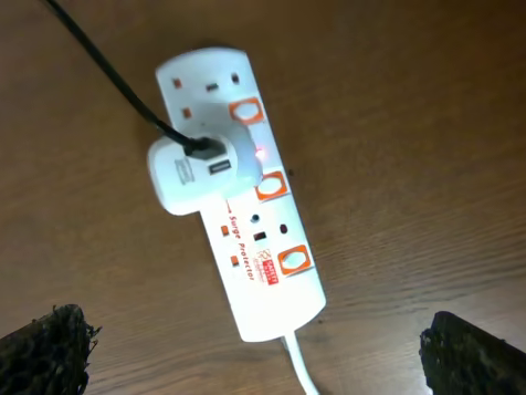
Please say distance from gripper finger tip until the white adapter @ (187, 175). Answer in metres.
It measures 0.138 m.
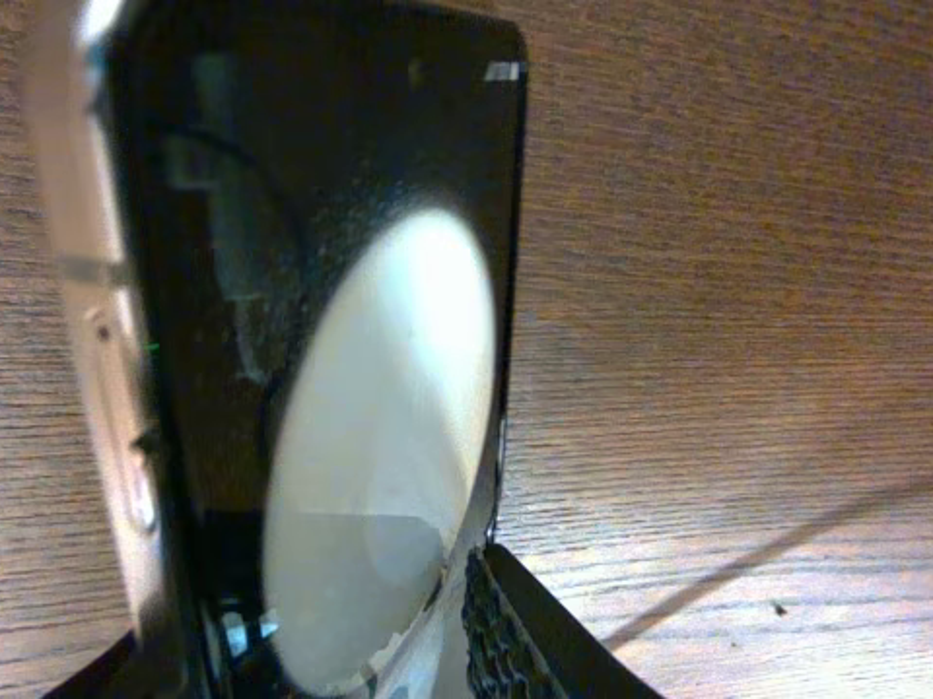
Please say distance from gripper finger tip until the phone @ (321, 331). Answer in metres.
It measures 0.038 m.
